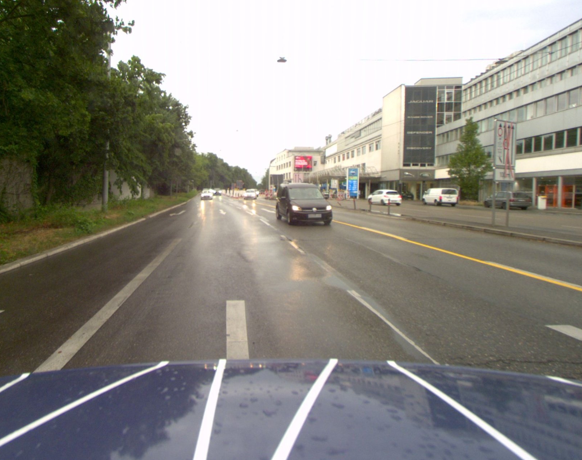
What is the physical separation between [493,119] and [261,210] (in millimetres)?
37827

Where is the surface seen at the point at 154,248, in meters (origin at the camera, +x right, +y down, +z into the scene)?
(-4.11, 0.59, 9.23)

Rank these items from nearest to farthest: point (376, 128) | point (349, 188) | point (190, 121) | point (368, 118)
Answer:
point (190, 121)
point (349, 188)
point (376, 128)
point (368, 118)

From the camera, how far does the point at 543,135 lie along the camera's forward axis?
37439mm

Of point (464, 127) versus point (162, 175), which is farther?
point (464, 127)

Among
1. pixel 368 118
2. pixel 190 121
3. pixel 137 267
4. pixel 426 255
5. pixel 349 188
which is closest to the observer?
pixel 137 267

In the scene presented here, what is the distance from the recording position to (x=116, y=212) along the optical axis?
17.9 m

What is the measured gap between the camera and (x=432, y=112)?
5738 cm

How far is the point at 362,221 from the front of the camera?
16648mm

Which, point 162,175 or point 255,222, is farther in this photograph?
point 162,175

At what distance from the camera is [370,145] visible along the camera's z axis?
2886 inches

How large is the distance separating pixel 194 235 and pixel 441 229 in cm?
929

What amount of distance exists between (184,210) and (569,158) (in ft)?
112

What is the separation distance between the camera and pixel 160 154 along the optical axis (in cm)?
2785

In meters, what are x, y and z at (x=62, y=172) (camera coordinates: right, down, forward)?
(-10.84, -2.65, 13.52)

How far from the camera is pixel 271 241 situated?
34.4 feet

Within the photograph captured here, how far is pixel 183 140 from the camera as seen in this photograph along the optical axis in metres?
32.9

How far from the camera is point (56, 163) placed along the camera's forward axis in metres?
14.1

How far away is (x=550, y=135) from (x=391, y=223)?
3358cm

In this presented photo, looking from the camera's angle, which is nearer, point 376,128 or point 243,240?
point 243,240

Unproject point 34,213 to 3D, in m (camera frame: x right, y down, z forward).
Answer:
(-10.59, -0.60, 11.67)

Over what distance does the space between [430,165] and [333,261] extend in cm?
5788

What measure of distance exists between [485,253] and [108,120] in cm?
1438
